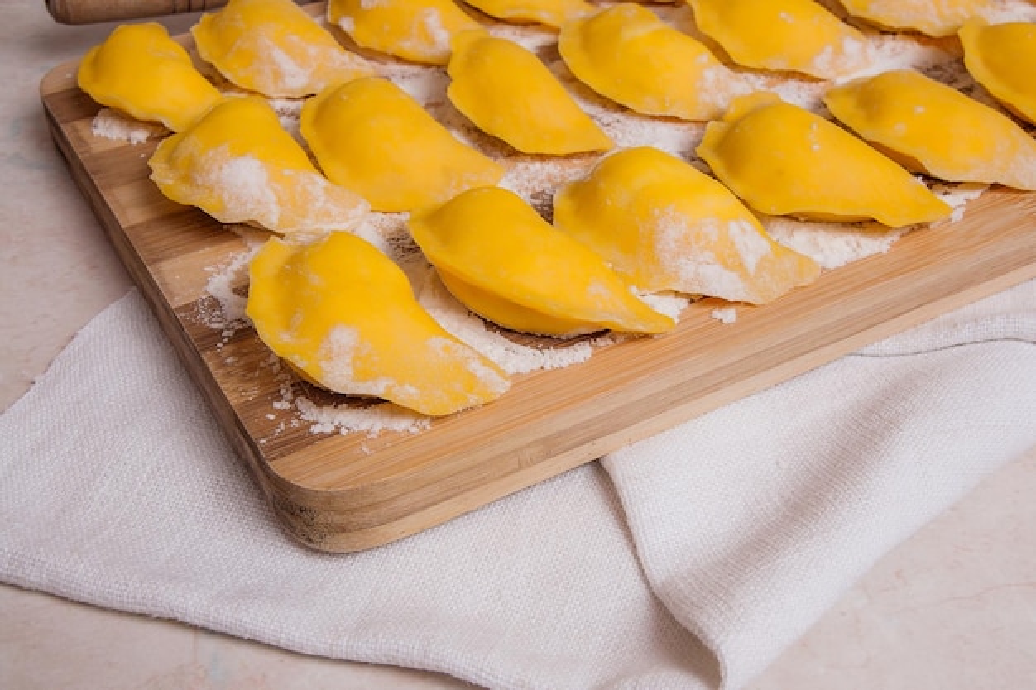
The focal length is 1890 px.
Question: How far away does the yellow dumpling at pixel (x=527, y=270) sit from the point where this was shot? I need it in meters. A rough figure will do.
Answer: Roughly 0.54 meters.

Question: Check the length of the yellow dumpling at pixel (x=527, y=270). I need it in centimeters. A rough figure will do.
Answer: 8 centimeters, roughly.

